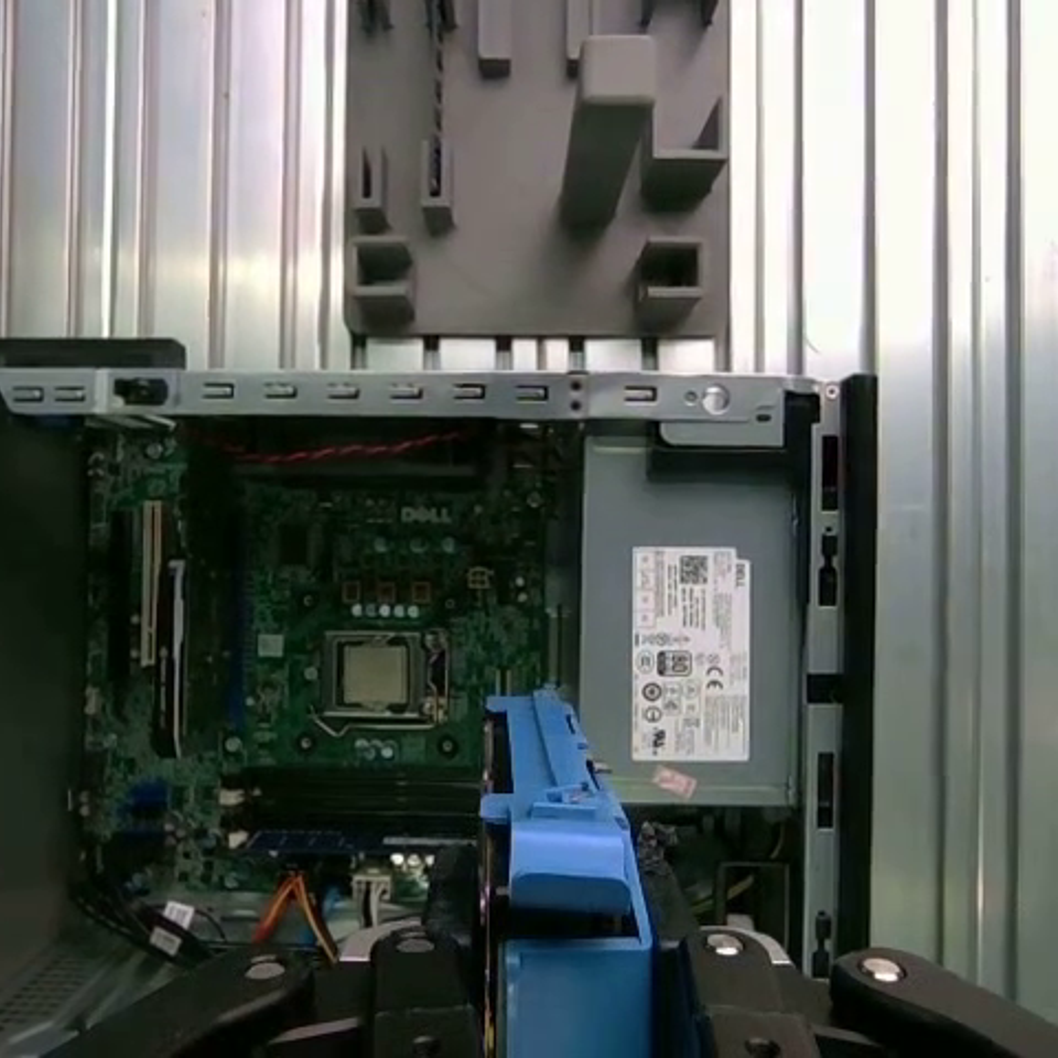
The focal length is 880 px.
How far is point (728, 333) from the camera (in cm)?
47.3
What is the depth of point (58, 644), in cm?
42.8
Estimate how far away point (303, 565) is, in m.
0.46
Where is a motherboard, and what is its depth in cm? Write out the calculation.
Location: (309, 611)
Edges: (89, 654), (554, 662)
Apparent size = sqrt((554 - 89)**2 + (662 - 654)**2) = 465 px
Real size ~ 24.7 cm
Distance from the camera = focal length * real size / apparent size = 880 * 24.7 / 465 = 46.7 cm
